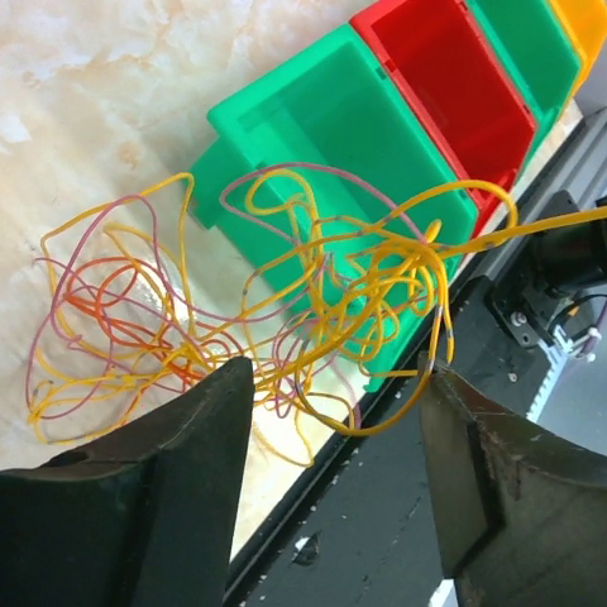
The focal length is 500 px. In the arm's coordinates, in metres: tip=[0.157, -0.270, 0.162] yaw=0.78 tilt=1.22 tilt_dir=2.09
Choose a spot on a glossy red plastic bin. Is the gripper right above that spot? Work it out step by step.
Glossy red plastic bin: pixel (429, 43)
Going straight down, the gripper lands at: (180, 399)
Offset right in the picture: about 0.152 m
Offset up in the picture: about 0.273 m
Picture right, in the arm's axes = (cos(yaw), sin(yaw)) = (cos(0.78), sin(0.78)) = (0.711, 0.703)
Picture up, in the arm's axes = (-sin(yaw), cos(yaw)) = (-0.703, 0.711)
Move = offset right * picture right + offset up * picture up = 0.152 * (0.711, 0.703) + 0.273 * (-0.703, 0.711) = (-0.084, 0.301) m
New position = tip + move = (0.157, -0.270) + (-0.084, 0.301) = (0.073, 0.031) m
Length of the move = sqrt((-0.084)^2 + 0.301^2) = 0.313 m
Lined up (within 0.02 m)? 0.313 >= 0.02, so no
